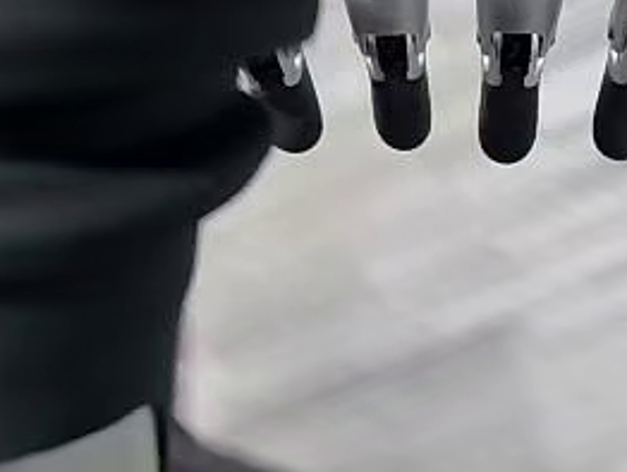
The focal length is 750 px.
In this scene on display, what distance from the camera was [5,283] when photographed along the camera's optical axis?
0.221 ft

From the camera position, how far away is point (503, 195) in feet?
2.774

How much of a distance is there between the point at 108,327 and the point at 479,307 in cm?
74.9

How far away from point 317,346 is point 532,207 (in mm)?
305

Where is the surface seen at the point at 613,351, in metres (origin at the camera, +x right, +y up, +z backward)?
(0.285, -0.108, -0.678)

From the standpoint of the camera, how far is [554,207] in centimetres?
79.5

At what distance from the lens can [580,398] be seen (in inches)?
26.58

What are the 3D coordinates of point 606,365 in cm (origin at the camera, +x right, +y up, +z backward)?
(27.8, -12.2, -67.6)

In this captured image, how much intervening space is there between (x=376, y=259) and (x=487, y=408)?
25.2 cm

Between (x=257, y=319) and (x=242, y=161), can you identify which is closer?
(x=242, y=161)

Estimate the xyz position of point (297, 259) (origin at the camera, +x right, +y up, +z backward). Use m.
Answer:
(-0.018, -0.032, -0.998)

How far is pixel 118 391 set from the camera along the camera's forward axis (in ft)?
0.251

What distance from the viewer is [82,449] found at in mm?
75

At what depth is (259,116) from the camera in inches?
3.12

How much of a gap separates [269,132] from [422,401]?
28.98 inches

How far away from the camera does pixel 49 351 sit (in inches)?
2.77

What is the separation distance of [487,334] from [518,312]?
0.040 metres

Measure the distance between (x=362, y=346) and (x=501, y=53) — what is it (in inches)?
28.79

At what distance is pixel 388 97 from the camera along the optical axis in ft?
0.620
